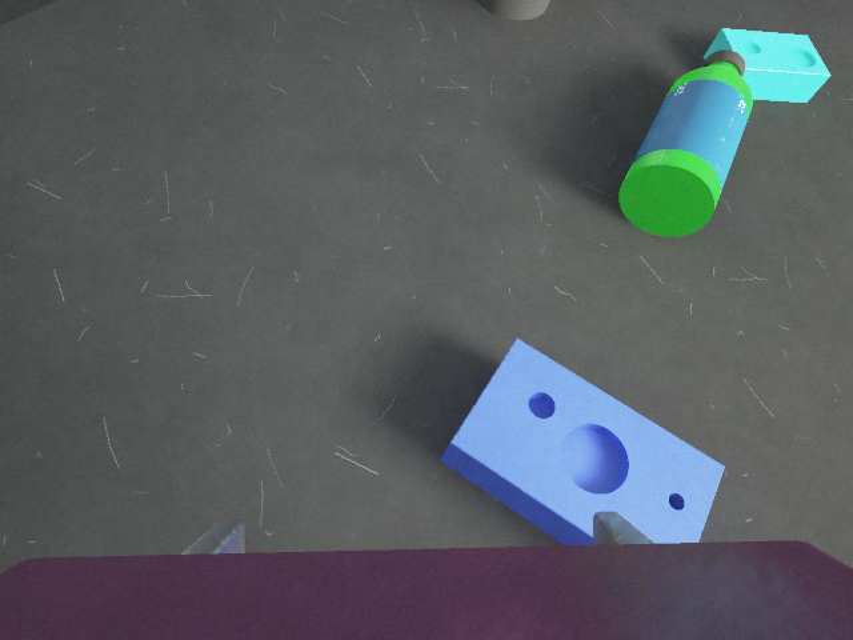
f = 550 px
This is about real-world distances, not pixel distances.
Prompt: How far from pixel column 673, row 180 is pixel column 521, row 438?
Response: around 18.4 cm

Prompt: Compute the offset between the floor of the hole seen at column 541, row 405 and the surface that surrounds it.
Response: around 0.9 cm

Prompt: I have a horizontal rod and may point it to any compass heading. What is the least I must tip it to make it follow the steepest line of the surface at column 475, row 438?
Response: around 0°

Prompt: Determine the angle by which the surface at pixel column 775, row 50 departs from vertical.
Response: around 90°

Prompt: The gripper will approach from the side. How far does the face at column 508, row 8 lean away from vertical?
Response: around 9°

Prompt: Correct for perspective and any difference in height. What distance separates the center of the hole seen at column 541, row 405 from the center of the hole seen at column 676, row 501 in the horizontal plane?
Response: around 7.1 cm

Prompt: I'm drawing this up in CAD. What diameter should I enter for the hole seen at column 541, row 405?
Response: around 1.3 cm

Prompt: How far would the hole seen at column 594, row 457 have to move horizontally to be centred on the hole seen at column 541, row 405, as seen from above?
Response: around 3.3 cm

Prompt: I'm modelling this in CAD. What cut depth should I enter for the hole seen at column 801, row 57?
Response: around 0.4 cm

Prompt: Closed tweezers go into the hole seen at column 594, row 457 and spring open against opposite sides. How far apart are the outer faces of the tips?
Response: around 3.2 cm

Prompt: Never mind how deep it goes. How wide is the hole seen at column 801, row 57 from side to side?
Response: around 2.4 cm

